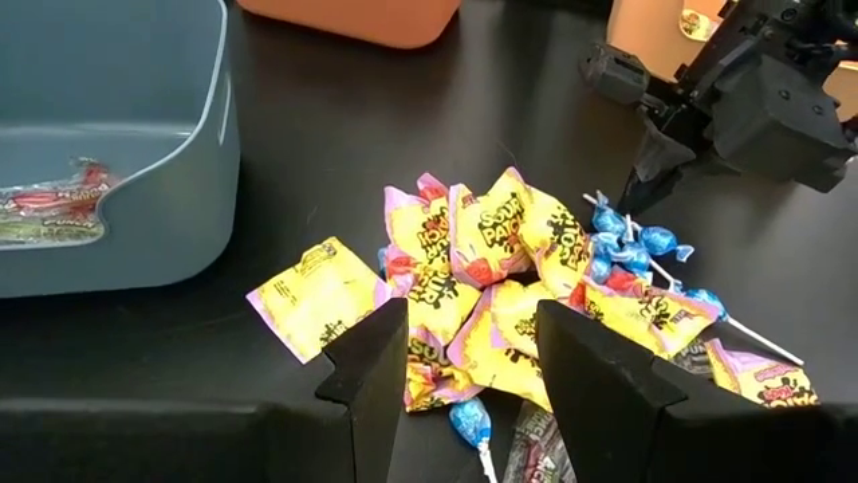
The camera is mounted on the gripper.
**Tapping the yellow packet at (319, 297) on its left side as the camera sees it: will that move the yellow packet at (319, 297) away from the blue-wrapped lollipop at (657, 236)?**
no

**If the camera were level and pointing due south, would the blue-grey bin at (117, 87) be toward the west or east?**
east

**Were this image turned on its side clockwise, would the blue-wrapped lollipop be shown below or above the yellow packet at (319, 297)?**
below

